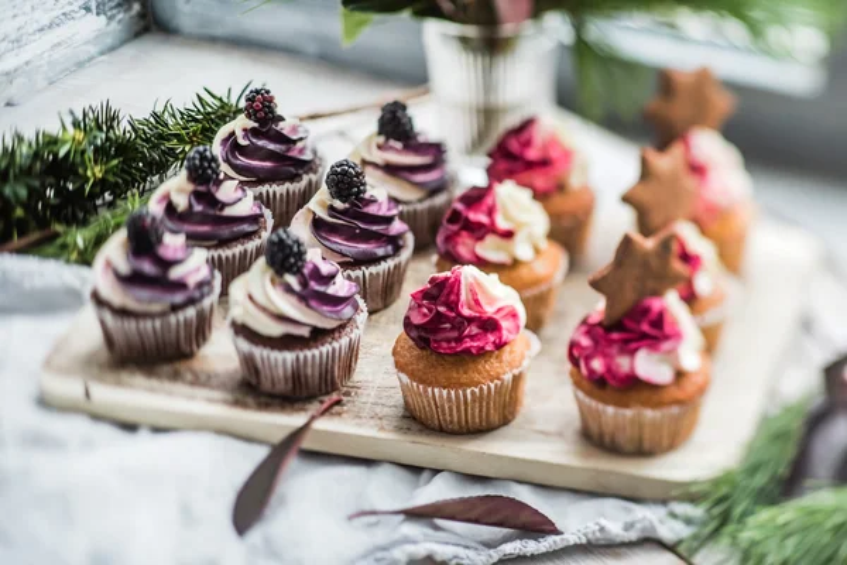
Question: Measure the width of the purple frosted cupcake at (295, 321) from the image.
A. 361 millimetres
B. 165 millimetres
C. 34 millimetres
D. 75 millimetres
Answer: D.

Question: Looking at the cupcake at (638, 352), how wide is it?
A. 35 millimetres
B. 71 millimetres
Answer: B.

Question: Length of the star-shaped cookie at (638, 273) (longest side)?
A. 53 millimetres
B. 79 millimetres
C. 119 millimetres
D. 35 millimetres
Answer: A.

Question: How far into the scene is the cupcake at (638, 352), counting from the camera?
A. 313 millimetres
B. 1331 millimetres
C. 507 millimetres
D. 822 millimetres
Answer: D.

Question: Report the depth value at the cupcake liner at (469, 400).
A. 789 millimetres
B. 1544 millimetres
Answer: A.

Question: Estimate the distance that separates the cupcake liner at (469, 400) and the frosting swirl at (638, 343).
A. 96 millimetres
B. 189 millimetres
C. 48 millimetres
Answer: A.

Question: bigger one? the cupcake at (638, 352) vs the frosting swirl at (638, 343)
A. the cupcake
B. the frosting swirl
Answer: A.

